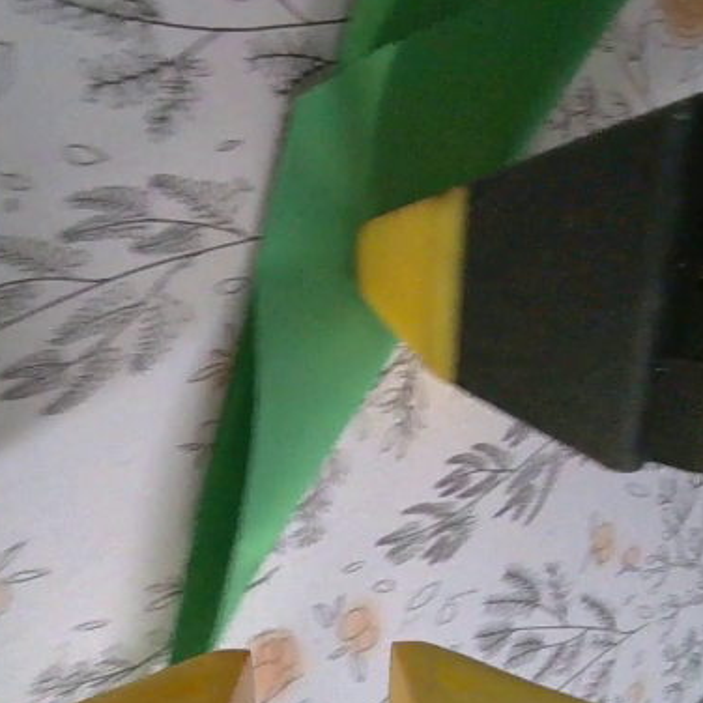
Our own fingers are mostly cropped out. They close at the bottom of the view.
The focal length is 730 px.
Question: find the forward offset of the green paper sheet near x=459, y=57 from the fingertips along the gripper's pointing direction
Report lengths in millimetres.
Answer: Approximately 119 millimetres.

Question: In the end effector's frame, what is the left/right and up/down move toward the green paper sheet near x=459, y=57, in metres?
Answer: 0.033 metres right, 0.073 metres up.

